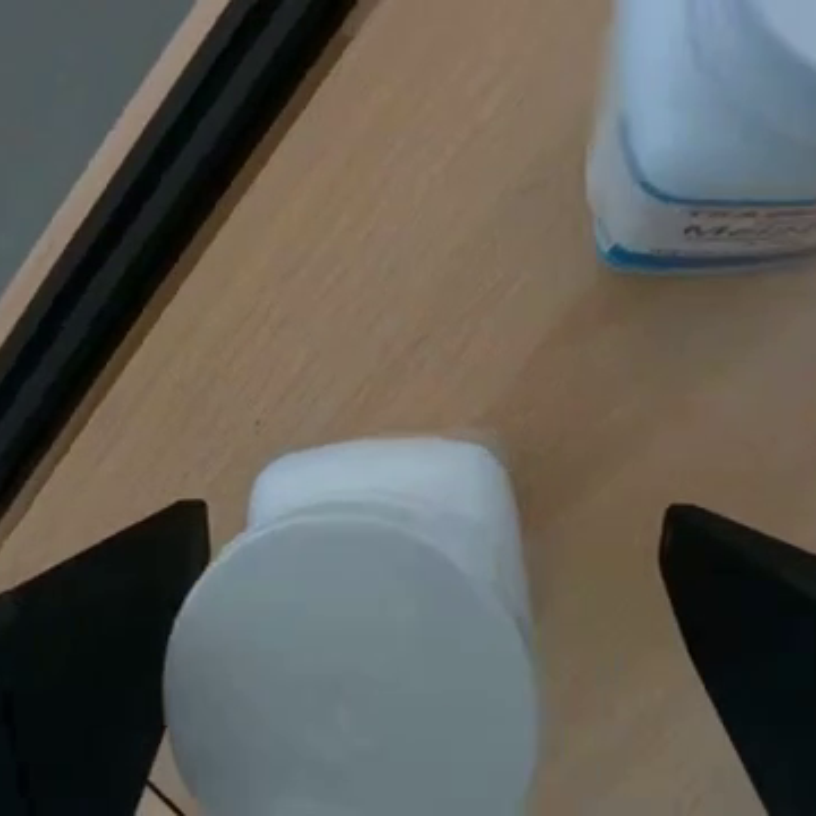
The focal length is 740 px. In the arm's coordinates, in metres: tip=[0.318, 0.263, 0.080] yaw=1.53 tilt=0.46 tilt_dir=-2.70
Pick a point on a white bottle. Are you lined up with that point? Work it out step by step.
White bottle: at (368, 613)
Spot straight below the gripper: (451, 543)
Error right in the image ≈ -0.003 m
Error up in the image ≈ -0.002 m
Image right, in the arm's axes = (cos(yaw), sin(yaw)) = (cos(1.53), sin(1.53)) = (0.041, 0.999)
Image up, in the arm's axes = (-sin(yaw), cos(yaw)) = (-0.999, 0.041)
Move = error right × image right + error up × image up = -0.003 × (0.041, 0.999) + (-0.002) × (-0.999, 0.041) = (0.002, -0.003) m
Target = tip + move = (0.318, 0.263) + (0.002, -0.003) = (0.320, 0.260) m
Length of the move = √(0.002² + (-0.003)²) = 0.004 m
Lined up (within 0.02 m)? 0.004 < 0.02, so yes
